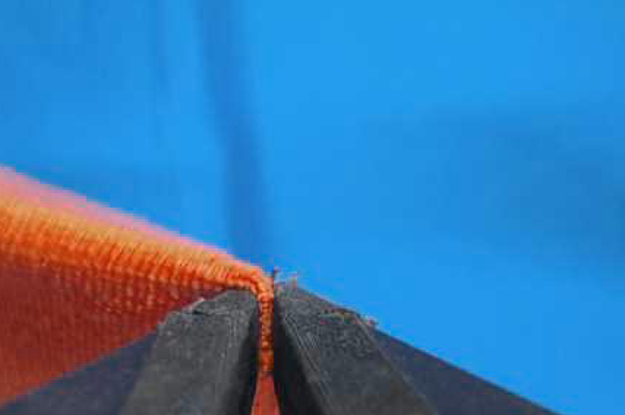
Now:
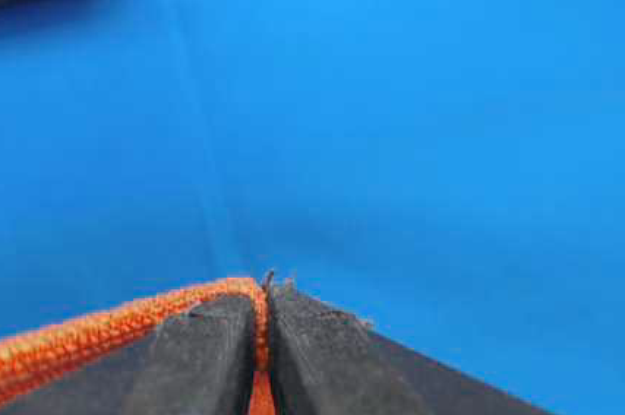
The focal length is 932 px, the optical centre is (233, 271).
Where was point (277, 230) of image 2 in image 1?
out of view
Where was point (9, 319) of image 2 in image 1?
out of view
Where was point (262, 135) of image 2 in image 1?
out of view
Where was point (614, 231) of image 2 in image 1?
out of view
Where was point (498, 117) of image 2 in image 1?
out of view
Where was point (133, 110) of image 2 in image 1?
out of view
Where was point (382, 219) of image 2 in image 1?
out of view
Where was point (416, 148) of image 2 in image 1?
out of view
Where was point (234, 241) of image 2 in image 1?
out of view
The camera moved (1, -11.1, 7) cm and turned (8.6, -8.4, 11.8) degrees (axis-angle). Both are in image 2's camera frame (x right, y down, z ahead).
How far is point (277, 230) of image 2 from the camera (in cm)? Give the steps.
Same point in image 1: out of view, so can't triangulate
Depth by eye ≈ 34.4 cm
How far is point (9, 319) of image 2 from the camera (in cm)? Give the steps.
Same point in image 1: out of view, so can't triangulate
Depth by eye ≈ 34.1 cm
